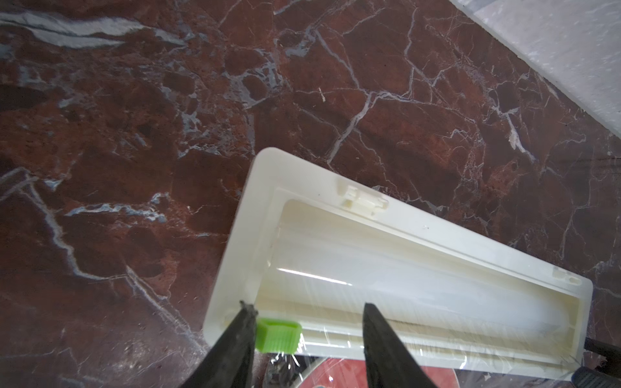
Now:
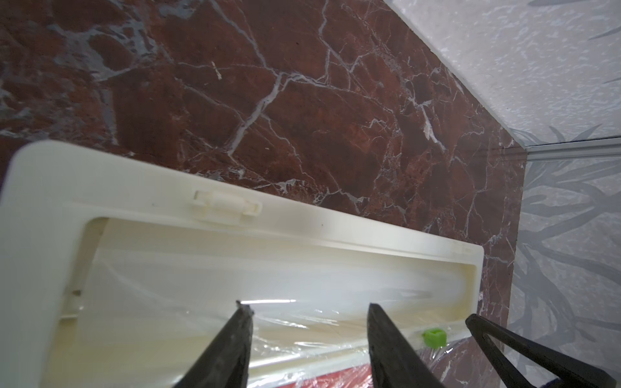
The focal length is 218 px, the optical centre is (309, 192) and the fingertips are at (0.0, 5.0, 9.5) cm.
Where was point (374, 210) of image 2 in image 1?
[453, 219]
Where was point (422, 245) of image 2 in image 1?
[519, 264]
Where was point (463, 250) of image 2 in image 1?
[567, 279]
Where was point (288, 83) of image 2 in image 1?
[377, 101]
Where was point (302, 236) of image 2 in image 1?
[411, 235]
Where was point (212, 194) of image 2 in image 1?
[358, 192]
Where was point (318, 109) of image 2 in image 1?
[401, 122]
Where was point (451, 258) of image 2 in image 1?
[550, 284]
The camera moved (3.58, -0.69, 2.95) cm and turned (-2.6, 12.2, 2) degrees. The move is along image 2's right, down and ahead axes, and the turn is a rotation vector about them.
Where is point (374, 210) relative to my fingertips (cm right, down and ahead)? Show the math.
Same point in image 1: (453, 219)
Lens distortion: small
With the camera's turn undone = (453, 219) rotated by (2.6, -12.2, -2) degrees = (394, 203)
Shift in x = 394 - 374 = 20 px
Pixels from centre = 394 - 309 = 85 px
Depth = (focal length * move right - pixels from centre * move ahead) / shift = (218 * 3.58 - 85 * 2.95) / 20 = (780.44 - 250.75) / 20 = 529.69 / 20 = 26.5 cm
Right of the camera ≈ 7.9 cm
Down from the camera ≈ 1.9 cm
From the fingertips = (right, down, depth) - fingertips = (7.9, 1.9, 26.5) - (0.0, 5.0, 9.5) = (7.9, -3.1, 17.0) cm
If I closed now, would that point be between the fingertips? no
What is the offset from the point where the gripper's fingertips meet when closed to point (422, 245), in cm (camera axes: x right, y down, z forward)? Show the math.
Same point in image 1: (519, 264)
Lens distortion: small
With the camera's turn undone = (519, 264) rotated by (2.6, -12.2, -2) degrees = (444, 238)
Shift in x = 444 - 422 = 22 px
Pixels from centre = 444 - 309 = 135 px
Depth = (focal length * move right - pixels from centre * move ahead) / shift = (218 * 3.58 - 135 * 2.95) / 22 = (780.44 - 398.25) / 22 = 382.19 / 22 = 17.4 cm
Right of the camera ≈ 9.1 cm
Down from the camera ≈ 3.9 cm
From the fingertips = (right, down, depth) - fingertips = (9.1, 3.9, 17.4) - (0.0, 5.0, 9.5) = (9.1, -1.1, 7.9) cm
If I closed now, would that point be between the fingertips? no
